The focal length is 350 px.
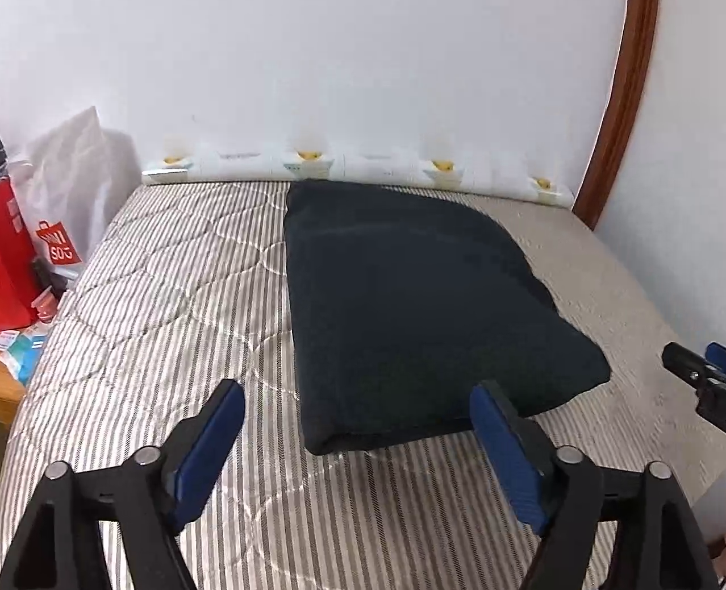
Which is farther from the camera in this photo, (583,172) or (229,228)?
(583,172)

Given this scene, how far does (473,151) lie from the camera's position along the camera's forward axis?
629 mm

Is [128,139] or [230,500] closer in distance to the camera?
[230,500]

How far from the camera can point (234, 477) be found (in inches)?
8.73

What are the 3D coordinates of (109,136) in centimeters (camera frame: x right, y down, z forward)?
(-46.3, -28.8, 47.3)

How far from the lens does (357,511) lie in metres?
0.217

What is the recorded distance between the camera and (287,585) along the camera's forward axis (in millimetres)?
166

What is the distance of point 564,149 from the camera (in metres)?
0.644

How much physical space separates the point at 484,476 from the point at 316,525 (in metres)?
0.137

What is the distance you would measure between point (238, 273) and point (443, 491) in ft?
1.032

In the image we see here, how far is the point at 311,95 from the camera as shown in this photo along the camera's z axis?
1.709 ft

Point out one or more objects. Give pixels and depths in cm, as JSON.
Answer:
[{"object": "white plastic bag", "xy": [74, 170], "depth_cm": 40.6}, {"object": "striped mattress", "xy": [165, 295], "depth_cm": 35.2}, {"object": "dark garment", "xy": [421, 306], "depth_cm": 30.4}]

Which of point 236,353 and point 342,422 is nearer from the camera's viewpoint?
point 342,422

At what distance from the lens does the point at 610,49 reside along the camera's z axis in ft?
1.529

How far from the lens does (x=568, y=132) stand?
0.616m

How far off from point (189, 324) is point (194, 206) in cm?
25.5

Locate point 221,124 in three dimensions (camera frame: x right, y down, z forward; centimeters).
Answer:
(-24.4, -29.4, 52.4)

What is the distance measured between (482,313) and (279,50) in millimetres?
500
